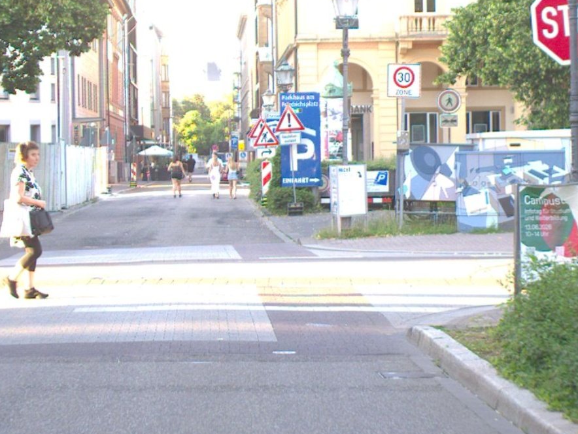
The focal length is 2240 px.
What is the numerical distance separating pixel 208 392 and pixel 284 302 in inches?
322

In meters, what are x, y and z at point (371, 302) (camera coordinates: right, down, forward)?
(0.87, 0.90, 23.63)

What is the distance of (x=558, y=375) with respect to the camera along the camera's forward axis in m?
14.4

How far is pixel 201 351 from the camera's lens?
18.2 m

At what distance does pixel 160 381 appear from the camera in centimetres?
1606

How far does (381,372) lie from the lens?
16888 millimetres

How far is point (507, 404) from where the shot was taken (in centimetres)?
1424

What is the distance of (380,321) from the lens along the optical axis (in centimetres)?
2144

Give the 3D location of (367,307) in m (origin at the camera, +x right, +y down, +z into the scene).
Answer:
(0.81, 0.92, 23.06)

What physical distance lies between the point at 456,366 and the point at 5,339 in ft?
15.1

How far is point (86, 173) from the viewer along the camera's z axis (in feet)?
235

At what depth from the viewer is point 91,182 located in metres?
73.3

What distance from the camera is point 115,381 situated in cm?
1603

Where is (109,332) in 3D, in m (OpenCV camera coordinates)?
(-1.60, 1.02, 20.00)

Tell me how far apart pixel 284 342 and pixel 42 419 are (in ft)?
19.5
